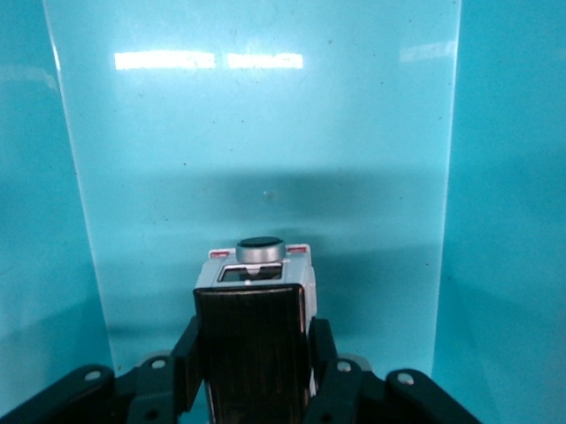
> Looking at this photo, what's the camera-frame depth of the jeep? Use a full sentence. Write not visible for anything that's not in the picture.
From the look of it, the jeep is 0.134 m from the camera.
